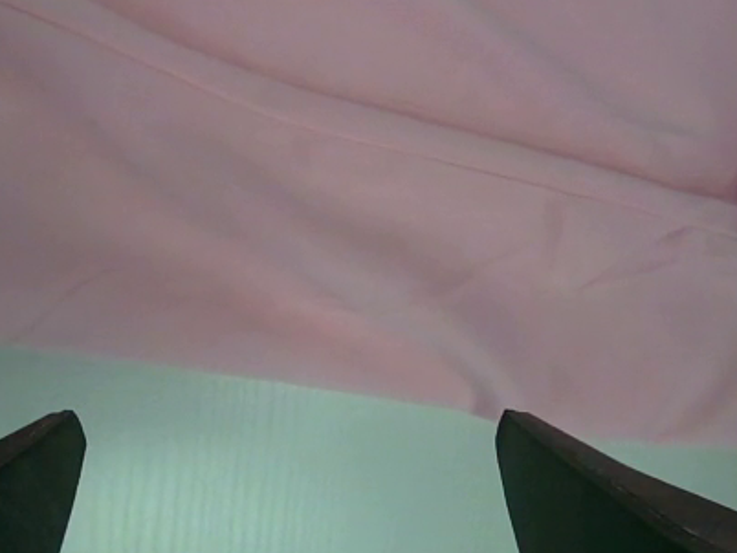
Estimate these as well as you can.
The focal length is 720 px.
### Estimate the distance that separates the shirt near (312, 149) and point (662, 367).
190 mm

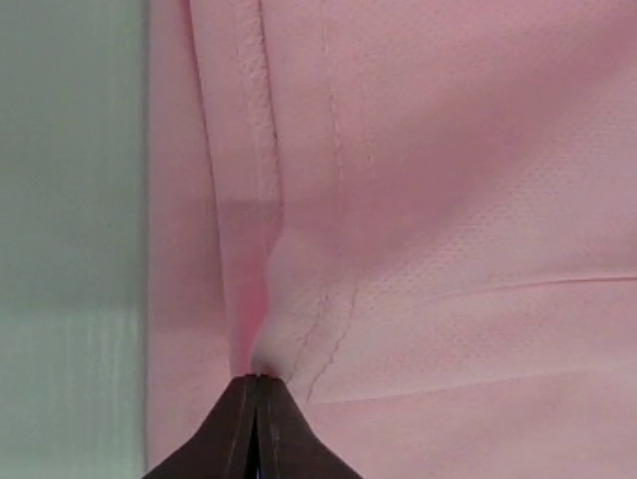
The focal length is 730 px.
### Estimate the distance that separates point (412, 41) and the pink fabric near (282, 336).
68 mm

